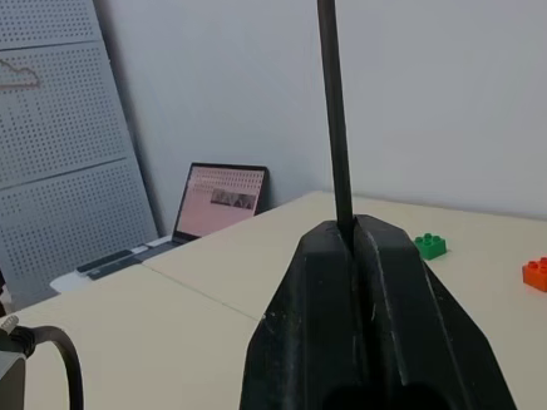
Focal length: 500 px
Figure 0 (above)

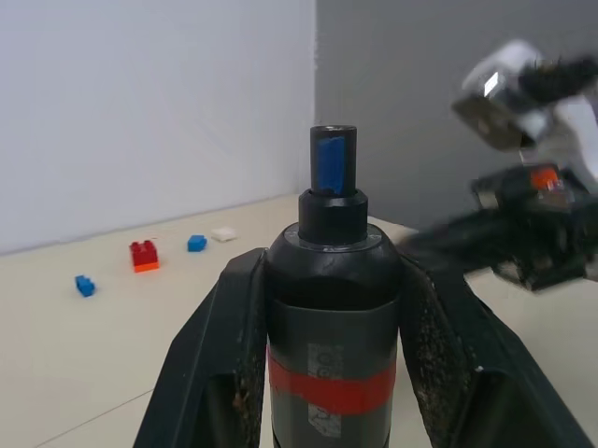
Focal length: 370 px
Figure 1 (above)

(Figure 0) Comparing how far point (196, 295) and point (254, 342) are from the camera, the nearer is point (254, 342).
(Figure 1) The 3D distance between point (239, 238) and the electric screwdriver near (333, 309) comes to 53.9 centimeters.
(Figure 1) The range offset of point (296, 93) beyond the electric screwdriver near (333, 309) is 74.8 centimeters.
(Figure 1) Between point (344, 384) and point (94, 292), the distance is 42.9 centimeters.
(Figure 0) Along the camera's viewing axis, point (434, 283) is 7.2 centimeters out.
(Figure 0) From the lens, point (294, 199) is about 98.5 centimeters away.
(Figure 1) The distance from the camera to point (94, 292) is 43.1 centimeters.
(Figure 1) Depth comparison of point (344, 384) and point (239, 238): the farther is point (239, 238).
